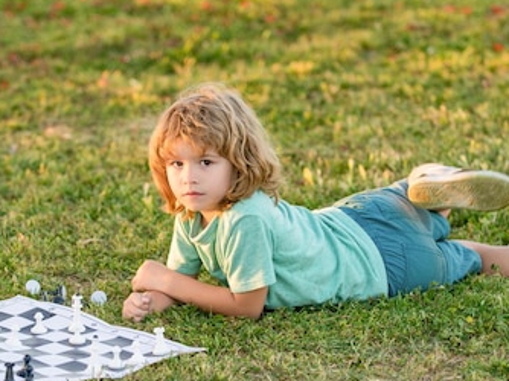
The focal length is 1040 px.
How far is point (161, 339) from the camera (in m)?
5.31
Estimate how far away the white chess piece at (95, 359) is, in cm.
506.6
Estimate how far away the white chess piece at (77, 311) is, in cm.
567.4
